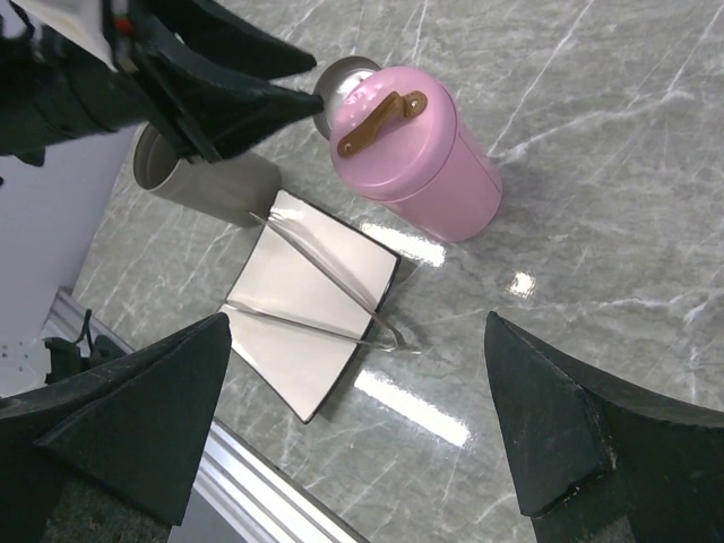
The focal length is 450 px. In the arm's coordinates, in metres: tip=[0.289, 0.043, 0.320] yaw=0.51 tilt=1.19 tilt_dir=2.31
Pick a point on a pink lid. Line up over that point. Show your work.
Pink lid: pixel (411, 149)
Where the gripper would land: (537, 363)
Offset right in the image ≈ -0.045 m
Offset up in the image ≈ 0.150 m
Image right, in the arm's axes = (cos(yaw), sin(yaw)) = (cos(0.51), sin(0.51)) = (0.873, 0.488)
Image up, in the arm's axes = (-sin(yaw), cos(yaw)) = (-0.488, 0.873)
Move = offset right · image right + offset up · image up = -0.045 · (0.873, 0.488) + 0.150 · (-0.488, 0.873) = (-0.112, 0.109) m
Goal = tip + move = (0.289, 0.043) + (-0.112, 0.109) = (0.177, 0.152) m
Distance to move = √((-0.112)² + 0.109²) = 0.156 m
Lined up before the move (within 0.02 m)? 0.156 ≥ 0.02, so no
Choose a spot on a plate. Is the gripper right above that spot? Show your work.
Plate: pixel (300, 362)
Where the gripper would land: (537, 363)
Offset right in the image ≈ -0.263 m
Offset up in the image ≈ 0.007 m
Image right, in the arm's axes = (cos(yaw), sin(yaw)) = (cos(0.51), sin(0.51)) = (0.873, 0.488)
Image up, in the arm's axes = (-sin(yaw), cos(yaw)) = (-0.488, 0.873)
Move = offset right · image right + offset up · image up = -0.263 · (0.873, 0.488) + 0.007 · (-0.488, 0.873) = (-0.233, -0.122) m
Goal = tip + move = (0.289, 0.043) + (-0.233, -0.122) = (0.056, -0.079) m
Distance to move = √((-0.233)² + (-0.122)²) = 0.263 m
Lined up (within 0.02 m)? 0.263 ≥ 0.02, so no
